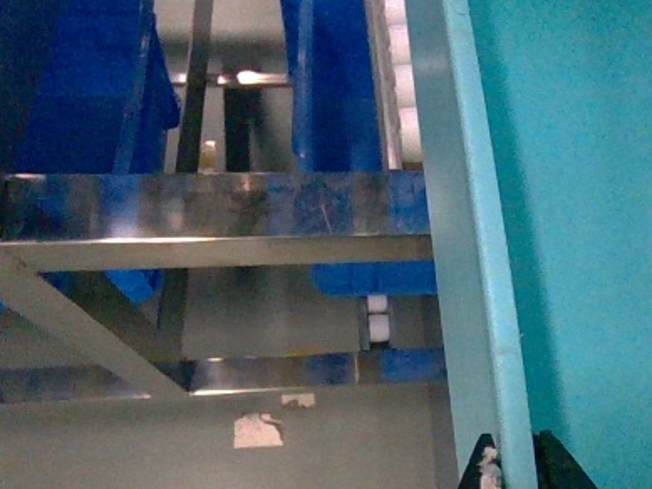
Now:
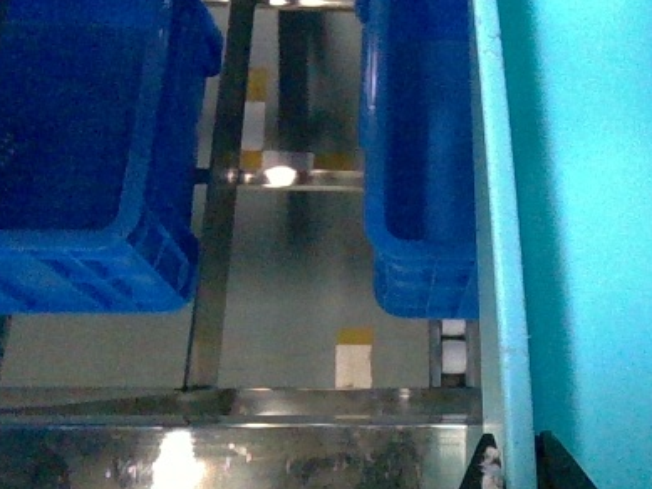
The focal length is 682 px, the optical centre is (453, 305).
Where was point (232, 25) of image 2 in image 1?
[188, 101]
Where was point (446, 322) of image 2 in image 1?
[370, 298]
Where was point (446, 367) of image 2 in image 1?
[373, 336]
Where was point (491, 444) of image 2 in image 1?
on the gripper
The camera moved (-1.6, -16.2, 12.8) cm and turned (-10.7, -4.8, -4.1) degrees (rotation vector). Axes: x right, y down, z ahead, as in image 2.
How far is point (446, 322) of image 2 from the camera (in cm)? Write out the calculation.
Same point in image 1: (370, 298)
Lens distortion: small
Without the rotation = (370, 298) rotated by (10.7, 4.8, 4.1) degrees = (432, 165)
Shift in y = 165 - 322 = -157 px
Pixels from centre = 165 - 305 = -140 px
Depth = (focal length * move down - pixels from centre * move ahead) / shift = (682 * (-16.2) - (-140) * 12.8) / (-157) = (-11048.4 - (-1792)) / (-157) = -9256.4 / (-157) = 59.0 cm
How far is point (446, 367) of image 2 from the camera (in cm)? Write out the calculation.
Same point in image 1: (373, 336)
Lens distortion: small
Without the rotation = (373, 336) rotated by (10.7, 4.8, 4.1) degrees = (433, 204)
Shift in y = 204 - 367 = -163 px
Pixels from centre = 204 - 305 = -101 px
Depth = (focal length * move down - pixels from centre * move ahead) / shift = (682 * (-16.2) - (-101) * 12.8) / (-163) = (-11048.4 - (-1292.8)) / (-163) = -9755.6 / (-163) = 59.9 cm
